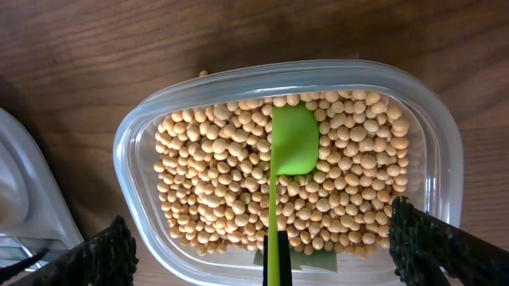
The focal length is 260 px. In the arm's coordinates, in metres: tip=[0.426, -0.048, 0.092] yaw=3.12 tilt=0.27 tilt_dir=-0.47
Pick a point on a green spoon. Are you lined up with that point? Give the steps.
Green spoon: pixel (296, 133)
Going straight down, the gripper lands at: (274, 178)
Gap right in the picture ≈ 0.010 m
Gap up in the picture ≈ 0.026 m
Picture right, in the arm's axes = (cos(yaw), sin(yaw)) = (cos(3.12), sin(3.12)) = (-1.000, 0.022)
Picture up, in the arm's axes = (-sin(yaw), cos(yaw)) = (-0.022, -1.000)
Move = gap right × picture right + gap up × picture up = 0.010 × (-1.000, 0.022) + 0.026 × (-0.022, -1.000) = (-0.011, -0.026) m
Goal = tip + move = (0.426, -0.048) + (-0.011, -0.026) = (0.415, -0.074) m
Length of the move = √((-0.011)² + (-0.026)²) = 0.028 m
Lined up (within 0.02 m)? 0.028 ≥ 0.02, so no
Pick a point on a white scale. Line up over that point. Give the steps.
White scale: pixel (37, 226)
Going straight down, the gripper lands at: (274, 178)
Gap right in the picture ≈ -0.252 m
Gap up in the picture ≈ -0.102 m
Picture right, in the arm's axes = (cos(yaw), sin(yaw)) = (cos(3.12), sin(3.12)) = (-1.000, 0.022)
Picture up, in the arm's axes = (-sin(yaw), cos(yaw)) = (-0.022, -1.000)
Move = gap right × picture right + gap up × picture up = -0.252 × (-1.000, 0.022) + (-0.102) × (-0.022, -1.000) = (0.254, 0.096) m
Goal = tip + move = (0.426, -0.048) + (0.254, 0.096) = (0.680, 0.048) m
Length of the move = √(0.254² + 0.096²) = 0.272 m
Already lined up (within 0.02 m)? 0.272 ≥ 0.02, so no
